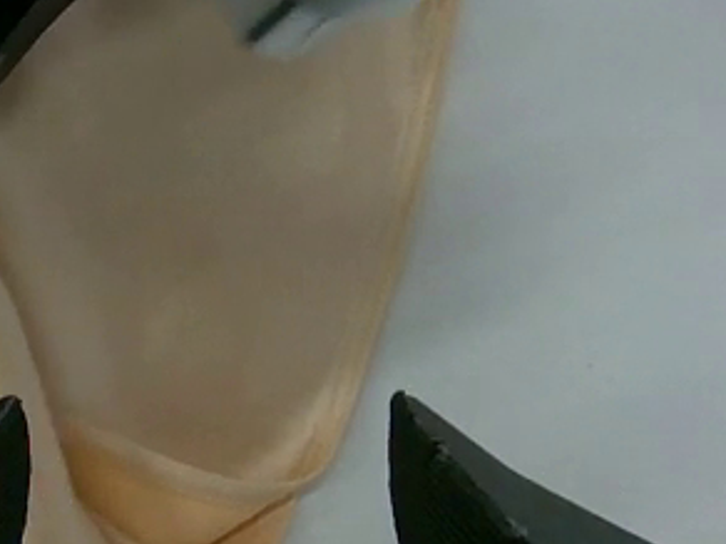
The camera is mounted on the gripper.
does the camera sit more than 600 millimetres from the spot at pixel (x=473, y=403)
no
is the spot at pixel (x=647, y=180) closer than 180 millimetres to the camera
no
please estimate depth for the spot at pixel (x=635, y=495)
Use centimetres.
29.7 centimetres
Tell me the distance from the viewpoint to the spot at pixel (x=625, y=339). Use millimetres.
302 millimetres
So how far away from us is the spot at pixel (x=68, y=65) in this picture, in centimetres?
24.9 centimetres
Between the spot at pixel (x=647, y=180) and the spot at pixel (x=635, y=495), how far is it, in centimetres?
9.5 centimetres
